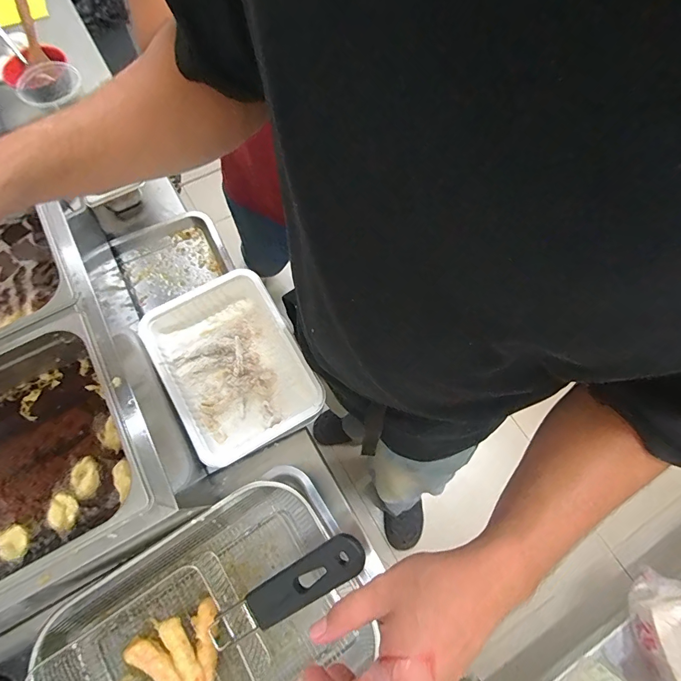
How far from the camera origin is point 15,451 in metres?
0.521

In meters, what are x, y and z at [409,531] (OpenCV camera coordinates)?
(0.208, 0.578, 1.202)

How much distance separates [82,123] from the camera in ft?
0.964

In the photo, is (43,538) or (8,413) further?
(8,413)

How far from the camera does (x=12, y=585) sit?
387 millimetres

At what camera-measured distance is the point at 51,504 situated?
0.472 m

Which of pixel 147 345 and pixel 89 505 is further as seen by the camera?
pixel 147 345

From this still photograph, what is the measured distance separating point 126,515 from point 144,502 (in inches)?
0.76

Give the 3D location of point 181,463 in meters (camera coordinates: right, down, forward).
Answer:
(-0.220, 0.170, 0.547)

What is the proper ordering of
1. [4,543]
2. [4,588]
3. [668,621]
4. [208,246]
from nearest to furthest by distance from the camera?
[4,588], [4,543], [208,246], [668,621]

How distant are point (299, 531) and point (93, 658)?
28.6 cm

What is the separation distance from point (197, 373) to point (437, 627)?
477 mm

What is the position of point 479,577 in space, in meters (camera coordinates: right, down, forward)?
(0.093, 0.159, 0.265)

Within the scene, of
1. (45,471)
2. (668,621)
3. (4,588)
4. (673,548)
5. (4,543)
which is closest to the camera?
(4,588)

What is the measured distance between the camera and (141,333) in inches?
22.83

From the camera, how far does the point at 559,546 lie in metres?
0.286

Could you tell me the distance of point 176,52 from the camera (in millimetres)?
316

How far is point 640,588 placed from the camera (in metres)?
0.990

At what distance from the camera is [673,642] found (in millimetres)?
861

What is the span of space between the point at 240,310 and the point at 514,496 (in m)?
0.486

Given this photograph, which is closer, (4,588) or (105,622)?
(4,588)

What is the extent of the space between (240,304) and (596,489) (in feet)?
1.753

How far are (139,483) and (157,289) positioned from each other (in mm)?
369
